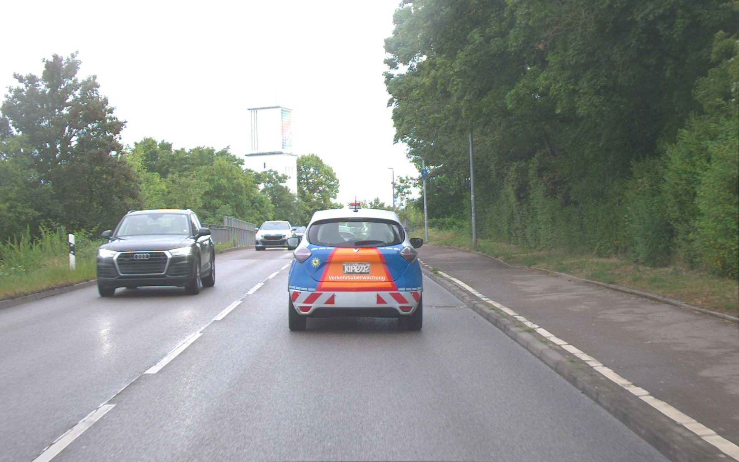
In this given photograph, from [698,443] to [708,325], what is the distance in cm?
741

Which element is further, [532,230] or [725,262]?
[532,230]

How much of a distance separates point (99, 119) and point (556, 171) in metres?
14.2

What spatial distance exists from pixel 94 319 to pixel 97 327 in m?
0.97

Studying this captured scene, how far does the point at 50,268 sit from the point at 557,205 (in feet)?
62.4

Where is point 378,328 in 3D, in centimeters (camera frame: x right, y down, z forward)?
(13, 120, 1563)

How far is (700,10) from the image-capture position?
24.3 meters

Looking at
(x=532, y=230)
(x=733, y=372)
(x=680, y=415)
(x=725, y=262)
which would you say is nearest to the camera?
(x=680, y=415)

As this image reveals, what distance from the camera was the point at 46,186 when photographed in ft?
131

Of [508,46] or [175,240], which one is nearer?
[175,240]

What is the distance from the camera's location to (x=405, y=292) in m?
15.7

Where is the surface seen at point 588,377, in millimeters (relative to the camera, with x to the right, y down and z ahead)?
(1893, 1283, 11262)

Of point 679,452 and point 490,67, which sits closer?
point 679,452

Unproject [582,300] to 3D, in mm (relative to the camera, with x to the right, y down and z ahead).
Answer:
(3287, 1127, 20099)

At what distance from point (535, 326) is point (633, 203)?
624 inches

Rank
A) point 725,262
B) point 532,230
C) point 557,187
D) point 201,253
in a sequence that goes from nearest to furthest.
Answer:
point 725,262, point 201,253, point 557,187, point 532,230

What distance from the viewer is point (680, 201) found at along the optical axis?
83.6 feet

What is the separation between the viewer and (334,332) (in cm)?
1573

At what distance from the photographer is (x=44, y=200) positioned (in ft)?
127

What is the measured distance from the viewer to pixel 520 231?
5085 cm

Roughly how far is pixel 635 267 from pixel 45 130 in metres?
20.5

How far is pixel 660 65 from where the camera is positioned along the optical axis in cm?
2615

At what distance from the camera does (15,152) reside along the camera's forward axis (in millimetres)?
37433
